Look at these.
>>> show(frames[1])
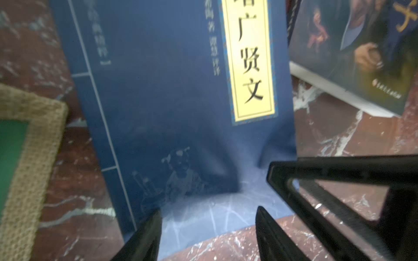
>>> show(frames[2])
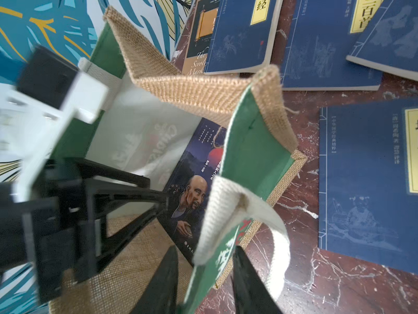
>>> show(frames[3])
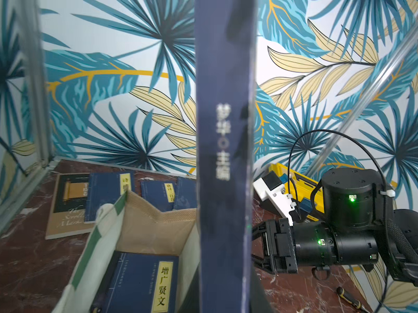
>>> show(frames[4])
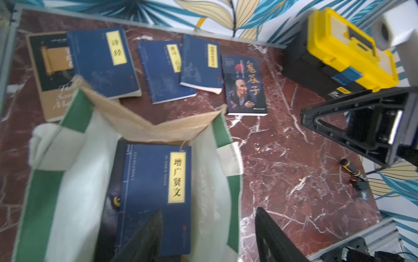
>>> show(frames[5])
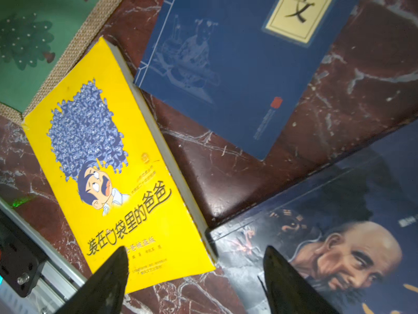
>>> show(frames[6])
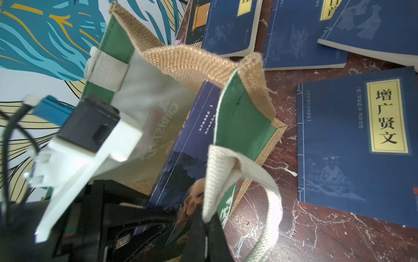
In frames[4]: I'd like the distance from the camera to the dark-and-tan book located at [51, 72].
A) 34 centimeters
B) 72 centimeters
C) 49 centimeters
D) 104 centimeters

A) 34 centimeters

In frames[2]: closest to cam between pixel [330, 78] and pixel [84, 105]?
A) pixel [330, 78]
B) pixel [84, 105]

B) pixel [84, 105]

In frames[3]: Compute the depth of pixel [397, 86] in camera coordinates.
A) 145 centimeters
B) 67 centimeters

B) 67 centimeters

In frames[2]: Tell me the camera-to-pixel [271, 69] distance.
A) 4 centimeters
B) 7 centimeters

B) 7 centimeters

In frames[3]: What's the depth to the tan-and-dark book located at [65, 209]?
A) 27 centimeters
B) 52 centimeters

B) 52 centimeters

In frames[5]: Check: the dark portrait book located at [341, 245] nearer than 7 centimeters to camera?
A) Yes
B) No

B) No

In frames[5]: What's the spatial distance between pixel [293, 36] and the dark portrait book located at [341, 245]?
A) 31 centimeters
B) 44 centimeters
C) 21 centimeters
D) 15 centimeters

D) 15 centimeters

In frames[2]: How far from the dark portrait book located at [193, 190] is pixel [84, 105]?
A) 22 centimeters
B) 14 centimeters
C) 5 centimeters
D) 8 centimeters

A) 22 centimeters

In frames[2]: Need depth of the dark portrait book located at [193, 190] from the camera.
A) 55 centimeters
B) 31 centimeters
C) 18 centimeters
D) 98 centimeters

B) 31 centimeters

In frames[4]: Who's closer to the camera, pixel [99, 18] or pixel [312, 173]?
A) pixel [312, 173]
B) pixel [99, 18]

B) pixel [99, 18]

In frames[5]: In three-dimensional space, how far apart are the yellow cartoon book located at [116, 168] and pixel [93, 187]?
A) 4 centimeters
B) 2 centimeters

A) 4 centimeters

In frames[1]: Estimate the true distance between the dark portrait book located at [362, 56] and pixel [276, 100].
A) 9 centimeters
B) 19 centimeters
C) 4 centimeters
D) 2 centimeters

A) 9 centimeters

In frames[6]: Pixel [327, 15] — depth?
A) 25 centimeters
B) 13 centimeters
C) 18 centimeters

A) 25 centimeters

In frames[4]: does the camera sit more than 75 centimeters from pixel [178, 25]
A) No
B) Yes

A) No

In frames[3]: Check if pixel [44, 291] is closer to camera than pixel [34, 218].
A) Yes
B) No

A) Yes

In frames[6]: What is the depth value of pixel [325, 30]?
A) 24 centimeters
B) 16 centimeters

A) 24 centimeters

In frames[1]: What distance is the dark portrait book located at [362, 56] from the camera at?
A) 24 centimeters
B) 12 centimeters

B) 12 centimeters

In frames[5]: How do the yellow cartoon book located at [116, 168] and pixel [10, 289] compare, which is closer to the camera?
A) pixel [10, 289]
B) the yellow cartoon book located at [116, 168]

B) the yellow cartoon book located at [116, 168]

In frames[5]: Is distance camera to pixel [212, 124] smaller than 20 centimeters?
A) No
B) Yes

B) Yes

